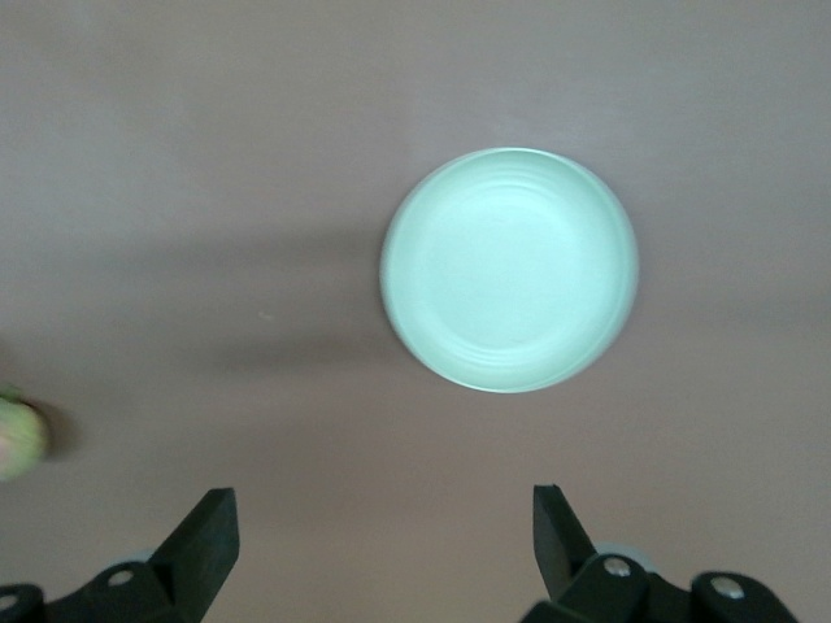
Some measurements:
**what depth is the green plate at (509, 260) at
Reply in plain English.**
From the viewpoint of this photo, the green plate at (509, 260) is 47.6 cm away.

**How much is the width of the green plate at (509, 260)? Reply in plain English.**
The estimated width of the green plate at (509, 260) is 23.8 cm.

**Along the viewing direction, how far away is the pale yellow-green blushed fruit? Reply in plain English.**
In camera coordinates, the pale yellow-green blushed fruit has a depth of 49.6 cm.

